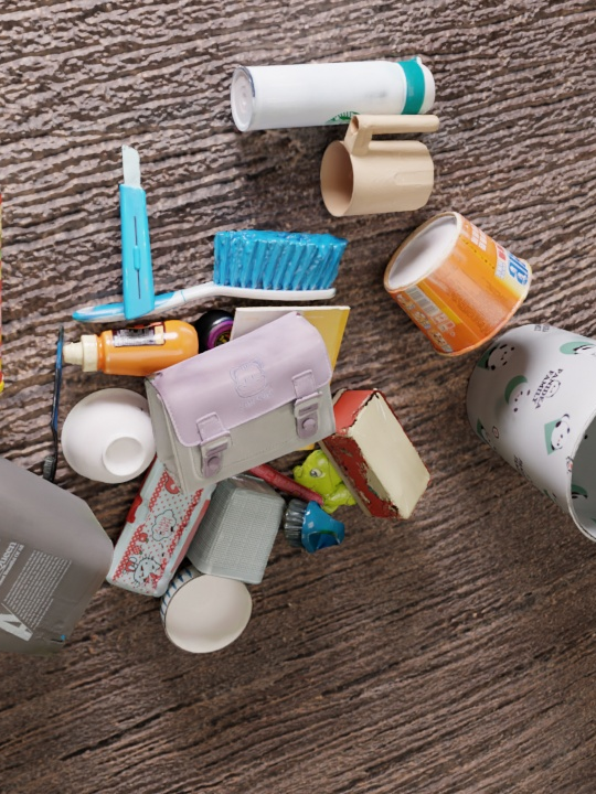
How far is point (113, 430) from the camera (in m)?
1.13
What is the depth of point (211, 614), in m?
1.25
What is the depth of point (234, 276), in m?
1.11
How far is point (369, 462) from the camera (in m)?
1.23
